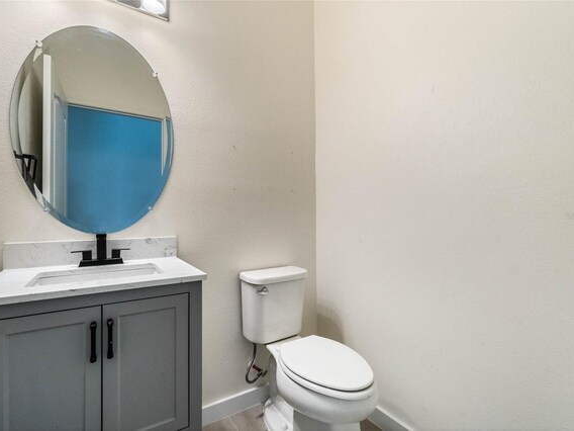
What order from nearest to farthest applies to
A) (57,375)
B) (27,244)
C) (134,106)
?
1. (57,375)
2. (27,244)
3. (134,106)

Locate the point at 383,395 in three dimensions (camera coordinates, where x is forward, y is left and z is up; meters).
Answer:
(1.48, -0.51, -0.94)

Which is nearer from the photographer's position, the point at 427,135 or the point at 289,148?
the point at 427,135

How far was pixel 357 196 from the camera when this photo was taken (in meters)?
1.65

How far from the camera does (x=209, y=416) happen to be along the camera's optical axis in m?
1.47

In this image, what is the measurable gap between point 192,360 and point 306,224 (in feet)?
3.63

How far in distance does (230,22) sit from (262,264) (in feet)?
4.65

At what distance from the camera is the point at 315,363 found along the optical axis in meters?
1.17

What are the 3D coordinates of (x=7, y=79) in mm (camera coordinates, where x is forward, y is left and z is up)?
(1063, 1113, 541)

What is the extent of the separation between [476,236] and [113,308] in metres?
1.38

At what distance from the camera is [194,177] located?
4.79ft

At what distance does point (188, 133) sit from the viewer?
144 centimetres

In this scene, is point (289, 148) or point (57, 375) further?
point (289, 148)

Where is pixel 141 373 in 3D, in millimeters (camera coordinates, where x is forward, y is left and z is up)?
(948, 506, -550)

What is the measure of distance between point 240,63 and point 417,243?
4.56ft

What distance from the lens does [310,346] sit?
52.1 inches

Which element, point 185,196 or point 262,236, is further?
point 262,236

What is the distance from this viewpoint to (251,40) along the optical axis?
5.45ft

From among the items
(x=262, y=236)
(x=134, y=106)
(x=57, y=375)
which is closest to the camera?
(x=57, y=375)

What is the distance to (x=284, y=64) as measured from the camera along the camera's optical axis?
70.9 inches

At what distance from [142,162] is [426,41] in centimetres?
146

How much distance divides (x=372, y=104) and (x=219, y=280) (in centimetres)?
129

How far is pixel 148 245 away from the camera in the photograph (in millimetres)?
1320
